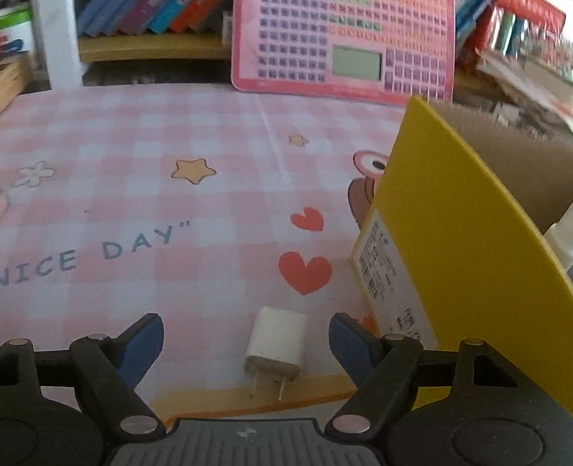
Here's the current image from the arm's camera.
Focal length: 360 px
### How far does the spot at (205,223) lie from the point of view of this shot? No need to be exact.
24 cm

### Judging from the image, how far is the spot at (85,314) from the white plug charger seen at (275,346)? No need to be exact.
11 cm

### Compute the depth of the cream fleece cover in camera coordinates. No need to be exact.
can't see any cream fleece cover

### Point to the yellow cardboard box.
(450,221)

